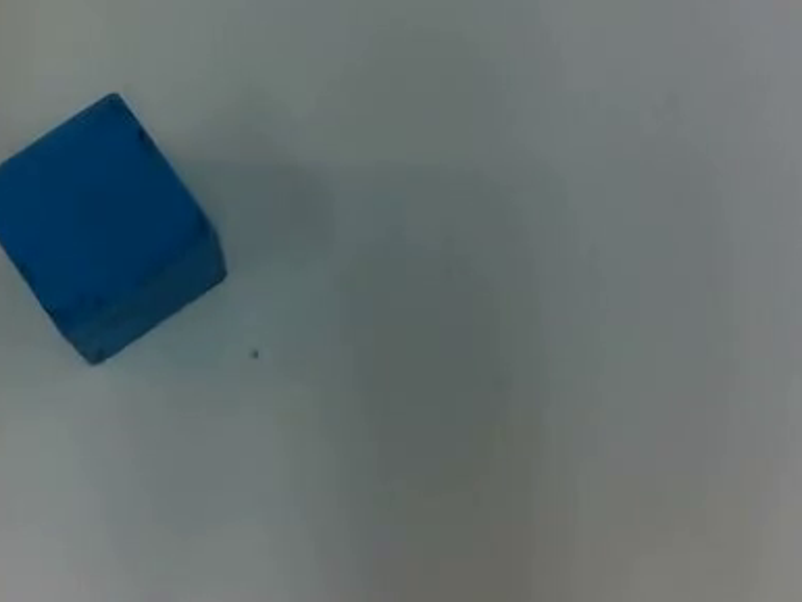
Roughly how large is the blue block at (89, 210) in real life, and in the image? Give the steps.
Physical size: about 6.2 cm
Endpoints: (39, 138), (164, 318)
Size in the image = sqrt((164 - 39)^2 + (318 - 138)^2) = 219 px
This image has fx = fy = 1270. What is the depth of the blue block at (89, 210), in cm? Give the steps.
Depth = focal length * physical size / size in the image = 1270 * 6.2 / 219 = 36.0 cm
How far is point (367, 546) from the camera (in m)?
0.359
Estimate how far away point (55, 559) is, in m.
0.365
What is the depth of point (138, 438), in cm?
37.0
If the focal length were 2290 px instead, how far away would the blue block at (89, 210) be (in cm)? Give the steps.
Depth = focal length * physical size / size in the image = 2290 * 6.2 / 219 = 64.8 cm
